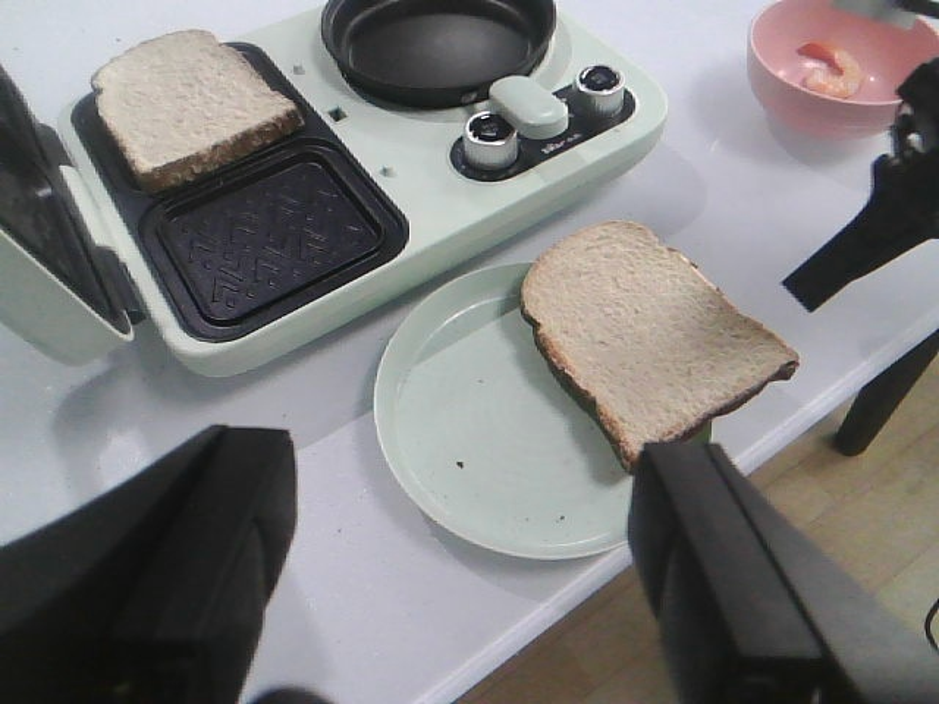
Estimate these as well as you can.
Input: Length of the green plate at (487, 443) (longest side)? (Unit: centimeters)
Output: 16.4
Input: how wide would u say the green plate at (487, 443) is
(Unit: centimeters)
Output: 10.9
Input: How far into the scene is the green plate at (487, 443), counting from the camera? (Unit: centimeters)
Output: 39.8
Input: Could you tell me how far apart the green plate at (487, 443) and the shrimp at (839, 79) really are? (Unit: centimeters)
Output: 40.2
